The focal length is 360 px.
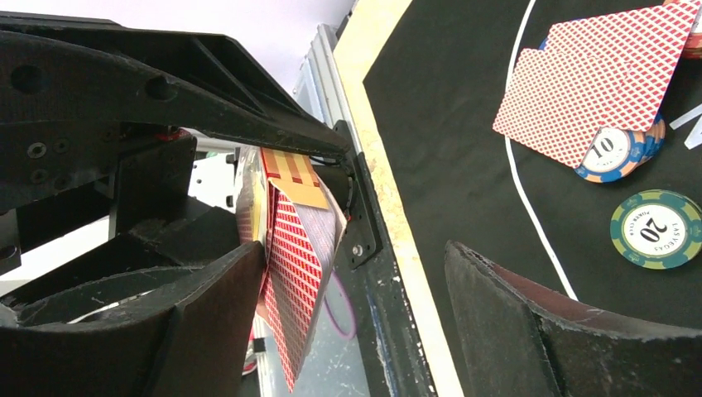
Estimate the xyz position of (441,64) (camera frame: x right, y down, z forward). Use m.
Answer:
(0.081, -0.133, 0.344)

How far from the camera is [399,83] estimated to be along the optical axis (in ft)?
1.320

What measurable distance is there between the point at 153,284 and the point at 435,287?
0.249m

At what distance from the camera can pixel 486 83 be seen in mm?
297

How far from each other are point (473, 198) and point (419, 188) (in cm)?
7.3

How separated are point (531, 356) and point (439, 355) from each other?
282 millimetres

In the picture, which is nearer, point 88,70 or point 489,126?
point 88,70

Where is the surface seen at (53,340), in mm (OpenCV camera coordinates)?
(-38, 17, 45)

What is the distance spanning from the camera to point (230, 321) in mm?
107

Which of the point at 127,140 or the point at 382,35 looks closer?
the point at 127,140

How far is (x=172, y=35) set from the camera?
0.460 feet

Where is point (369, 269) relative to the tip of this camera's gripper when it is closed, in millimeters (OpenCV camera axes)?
(16, 53, 286)

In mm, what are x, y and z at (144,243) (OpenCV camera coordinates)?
(-100, 19, 167)

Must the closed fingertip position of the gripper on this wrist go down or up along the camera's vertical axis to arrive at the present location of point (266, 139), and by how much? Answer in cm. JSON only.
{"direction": "up", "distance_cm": 5.2}

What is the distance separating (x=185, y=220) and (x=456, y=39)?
27.9 cm

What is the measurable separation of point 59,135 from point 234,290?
8.1cm

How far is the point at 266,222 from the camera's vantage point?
0.137 meters

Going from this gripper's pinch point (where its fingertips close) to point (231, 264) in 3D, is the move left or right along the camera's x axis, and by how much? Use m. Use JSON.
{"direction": "left", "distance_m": 0.037}

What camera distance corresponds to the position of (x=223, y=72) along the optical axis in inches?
5.91

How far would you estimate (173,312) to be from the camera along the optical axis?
0.249 feet

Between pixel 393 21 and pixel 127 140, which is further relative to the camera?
pixel 393 21

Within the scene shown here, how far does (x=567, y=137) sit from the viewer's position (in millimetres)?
225

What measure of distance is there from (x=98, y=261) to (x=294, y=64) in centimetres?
57.3

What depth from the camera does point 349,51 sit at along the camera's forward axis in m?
0.509

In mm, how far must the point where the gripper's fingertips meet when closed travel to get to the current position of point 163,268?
86

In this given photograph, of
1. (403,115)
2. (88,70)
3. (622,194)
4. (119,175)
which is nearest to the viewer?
(88,70)

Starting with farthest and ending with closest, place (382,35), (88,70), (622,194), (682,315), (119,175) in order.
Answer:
(382,35)
(622,194)
(682,315)
(119,175)
(88,70)
